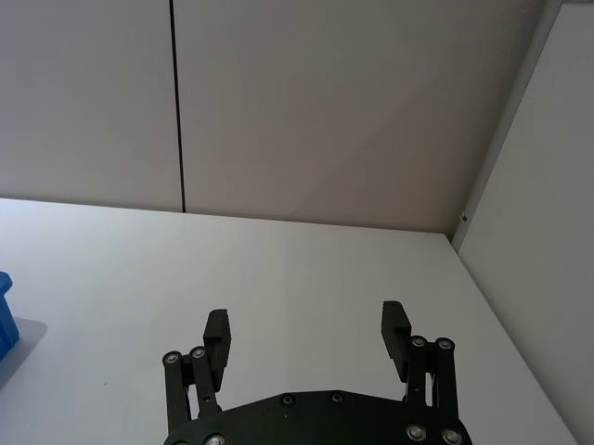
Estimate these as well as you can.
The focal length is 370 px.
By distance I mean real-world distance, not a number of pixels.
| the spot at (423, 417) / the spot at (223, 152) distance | 477mm |
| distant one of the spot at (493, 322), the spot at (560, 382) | The spot at (493, 322) |
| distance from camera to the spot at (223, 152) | 530mm |
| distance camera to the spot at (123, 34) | 445mm |
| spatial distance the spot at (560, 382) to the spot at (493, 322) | 93mm |
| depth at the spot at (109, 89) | 481mm |
